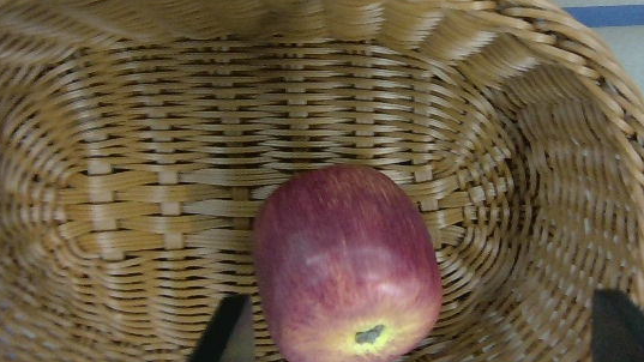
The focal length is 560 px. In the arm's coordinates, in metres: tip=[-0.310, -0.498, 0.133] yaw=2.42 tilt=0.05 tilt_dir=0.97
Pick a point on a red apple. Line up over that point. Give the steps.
Red apple: at (349, 284)
Where the gripper would land: (405, 211)
Gap right in the picture: about -0.022 m
Gap up in the picture: about -0.018 m
Picture right, in the arm's axes = (cos(yaw), sin(yaw)) = (cos(2.42), sin(2.42)) = (-0.751, 0.661)
Picture up, in the arm's axes = (-sin(yaw), cos(yaw)) = (-0.661, -0.751)
Move = gap right * picture right + gap up * picture up = -0.022 * (-0.751, 0.661) + (-0.018) * (-0.661, -0.751) = (0.028, -0.001) m
Goal = tip + move = (-0.310, -0.498) + (0.028, -0.001) = (-0.282, -0.499) m
Length of the move = sqrt(0.028^2 + (-0.001)^2) = 0.028 m
Lined up before moving (within 0.02 m)? 0.028 >= 0.02, so no
